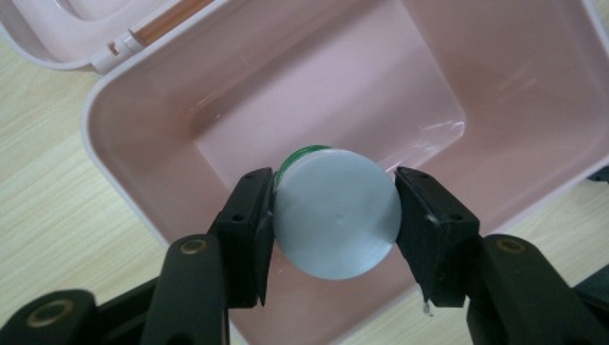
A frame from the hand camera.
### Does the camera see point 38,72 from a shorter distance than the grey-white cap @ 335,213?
No.

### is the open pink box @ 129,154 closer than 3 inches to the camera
No.

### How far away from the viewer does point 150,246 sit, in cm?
Approx. 26.4 centimetres.

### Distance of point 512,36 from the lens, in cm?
Approx. 18.3 centimetres.

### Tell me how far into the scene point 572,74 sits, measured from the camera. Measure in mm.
Approx. 164 millimetres.

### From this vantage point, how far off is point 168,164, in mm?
Approx. 188 millimetres.

